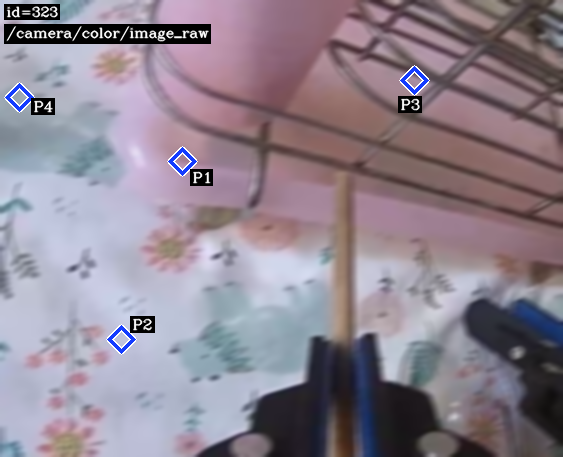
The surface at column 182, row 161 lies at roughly 173 mm from the camera.
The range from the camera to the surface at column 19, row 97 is 182 mm.
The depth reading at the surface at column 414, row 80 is 223 mm.
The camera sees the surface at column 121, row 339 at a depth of 168 mm.
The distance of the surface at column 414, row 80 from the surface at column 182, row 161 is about 120 mm.
